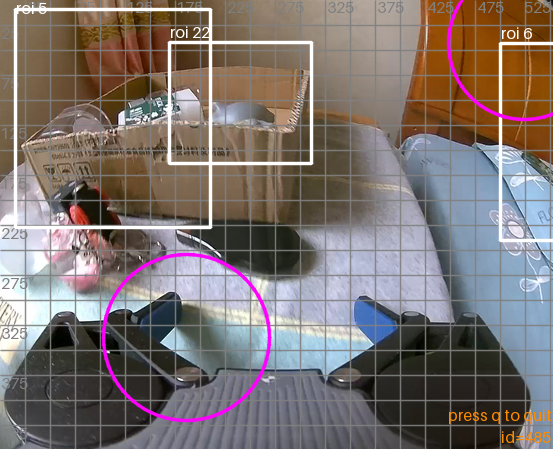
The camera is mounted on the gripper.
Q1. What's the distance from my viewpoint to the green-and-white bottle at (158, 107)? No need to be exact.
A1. Somewhere near 228 mm.

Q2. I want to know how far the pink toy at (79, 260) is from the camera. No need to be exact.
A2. The depth is 137 mm.

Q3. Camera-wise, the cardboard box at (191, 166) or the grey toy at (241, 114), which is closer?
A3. The closer one is the cardboard box.

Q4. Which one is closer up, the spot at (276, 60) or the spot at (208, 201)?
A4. Pretty sure it's the spot at (208, 201).

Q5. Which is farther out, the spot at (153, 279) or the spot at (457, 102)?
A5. The spot at (457, 102) is the farther one.

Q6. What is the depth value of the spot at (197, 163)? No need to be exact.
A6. The spot at (197, 163) sits about 160 mm away.

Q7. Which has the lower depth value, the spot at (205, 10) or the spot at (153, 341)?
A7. Should be the spot at (153, 341).

